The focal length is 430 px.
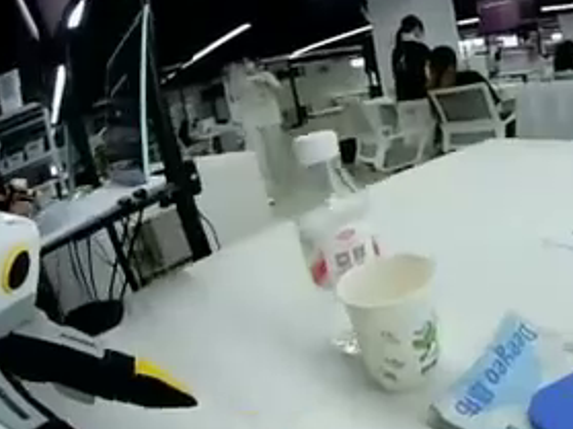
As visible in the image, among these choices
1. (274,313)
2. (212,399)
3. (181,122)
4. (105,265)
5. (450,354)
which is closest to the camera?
(450,354)

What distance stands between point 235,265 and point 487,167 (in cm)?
54.1

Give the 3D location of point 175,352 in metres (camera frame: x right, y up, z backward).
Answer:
(-0.122, -0.138, -0.429)

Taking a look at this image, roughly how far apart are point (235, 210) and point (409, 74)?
1.938 metres

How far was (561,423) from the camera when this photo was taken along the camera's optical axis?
18.4 cm

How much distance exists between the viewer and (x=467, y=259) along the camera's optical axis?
1.446 ft

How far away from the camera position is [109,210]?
0.546 meters

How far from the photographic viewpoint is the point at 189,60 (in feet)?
17.211

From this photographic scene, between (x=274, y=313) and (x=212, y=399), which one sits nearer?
(x=212, y=399)

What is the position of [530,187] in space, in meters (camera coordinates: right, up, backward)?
(0.391, 0.050, -0.622)

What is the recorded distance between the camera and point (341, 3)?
5.590 metres

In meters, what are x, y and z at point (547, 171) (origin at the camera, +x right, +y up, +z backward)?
(0.465, 0.089, -0.681)

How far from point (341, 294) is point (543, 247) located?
28.2 cm

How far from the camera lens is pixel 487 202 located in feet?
1.981

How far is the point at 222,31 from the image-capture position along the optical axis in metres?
5.291

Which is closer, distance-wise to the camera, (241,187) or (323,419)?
(323,419)

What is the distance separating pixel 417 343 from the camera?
257 mm

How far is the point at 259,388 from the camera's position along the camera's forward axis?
329 mm

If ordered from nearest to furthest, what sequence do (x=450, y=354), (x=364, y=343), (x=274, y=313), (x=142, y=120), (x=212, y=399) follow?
(x=364, y=343) → (x=450, y=354) → (x=212, y=399) → (x=274, y=313) → (x=142, y=120)

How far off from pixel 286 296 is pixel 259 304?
0.105 ft

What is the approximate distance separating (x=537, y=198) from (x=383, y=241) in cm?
25.1

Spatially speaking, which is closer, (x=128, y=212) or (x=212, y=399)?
(x=212, y=399)

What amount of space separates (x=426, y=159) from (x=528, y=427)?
3.130 metres
